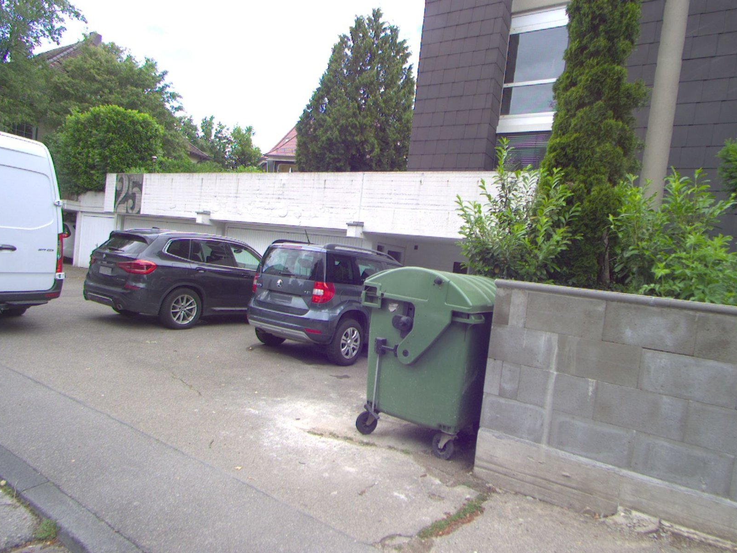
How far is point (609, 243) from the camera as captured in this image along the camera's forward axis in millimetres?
5130

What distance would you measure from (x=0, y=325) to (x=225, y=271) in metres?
3.36

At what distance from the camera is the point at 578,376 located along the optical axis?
9.78 ft

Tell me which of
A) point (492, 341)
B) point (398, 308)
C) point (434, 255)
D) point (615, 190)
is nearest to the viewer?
point (492, 341)

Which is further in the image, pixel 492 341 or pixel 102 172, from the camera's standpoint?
pixel 102 172

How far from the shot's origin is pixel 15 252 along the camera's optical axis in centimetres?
628

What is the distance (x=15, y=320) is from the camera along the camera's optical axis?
7.32 m

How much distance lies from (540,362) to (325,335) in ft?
11.6

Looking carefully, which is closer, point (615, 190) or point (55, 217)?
point (615, 190)

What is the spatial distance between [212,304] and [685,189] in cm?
729

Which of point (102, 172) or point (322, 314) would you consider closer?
point (322, 314)

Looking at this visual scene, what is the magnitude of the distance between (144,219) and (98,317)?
884 cm

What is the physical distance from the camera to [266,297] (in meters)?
6.68

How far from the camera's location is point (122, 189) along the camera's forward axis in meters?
15.8

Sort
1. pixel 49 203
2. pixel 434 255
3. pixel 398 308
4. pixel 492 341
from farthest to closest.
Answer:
1. pixel 434 255
2. pixel 49 203
3. pixel 398 308
4. pixel 492 341

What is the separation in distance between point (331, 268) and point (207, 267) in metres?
3.07

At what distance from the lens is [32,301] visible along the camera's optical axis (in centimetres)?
645

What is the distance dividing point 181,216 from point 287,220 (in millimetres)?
4347

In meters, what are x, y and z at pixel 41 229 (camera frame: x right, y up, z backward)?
(-4.57, 0.63, -6.52)

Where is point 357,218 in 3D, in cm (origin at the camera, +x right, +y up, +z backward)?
(-24, 129, -1059)

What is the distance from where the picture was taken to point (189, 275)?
7975 mm

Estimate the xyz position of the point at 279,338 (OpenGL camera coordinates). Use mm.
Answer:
(-1384, -942, -7133)

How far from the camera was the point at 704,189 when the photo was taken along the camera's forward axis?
12.0ft
